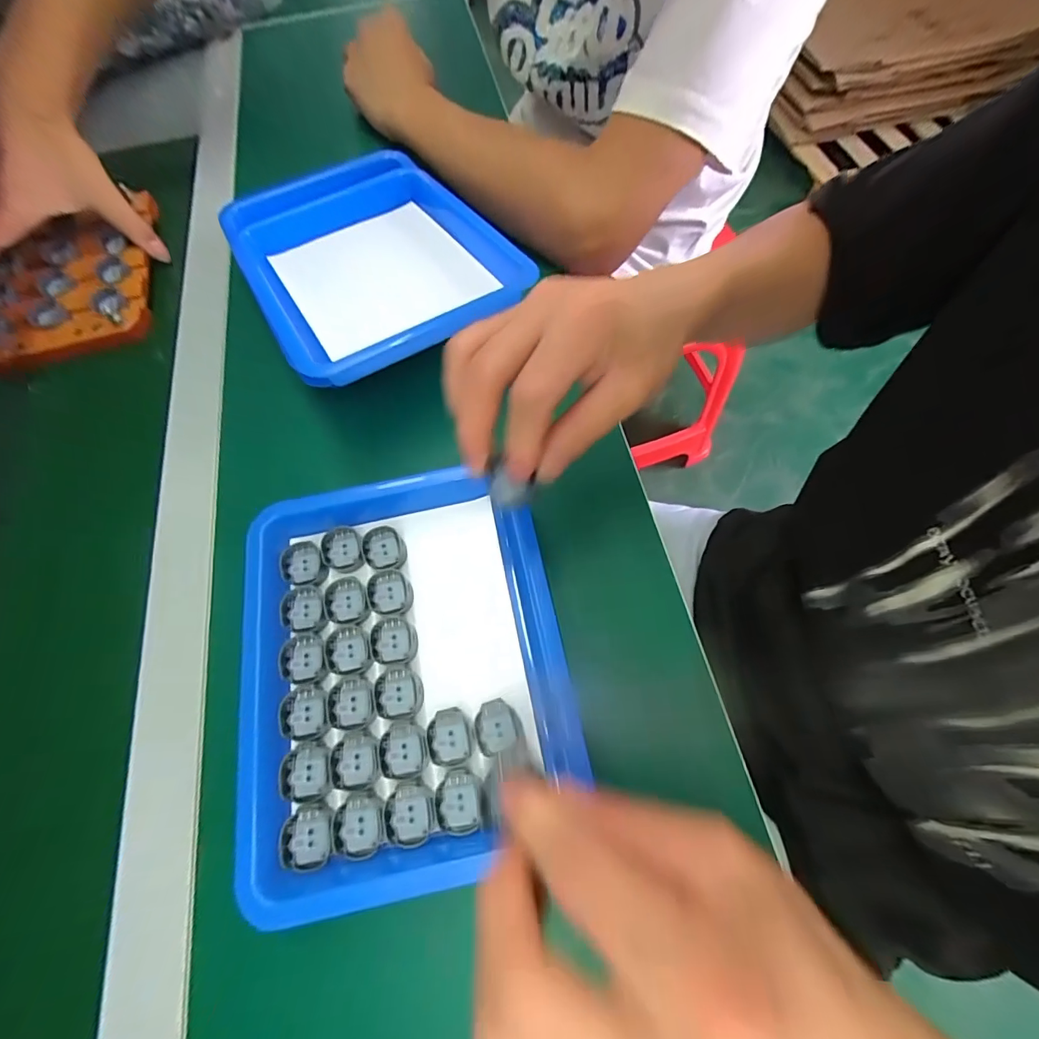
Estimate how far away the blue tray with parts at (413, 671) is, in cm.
26.5
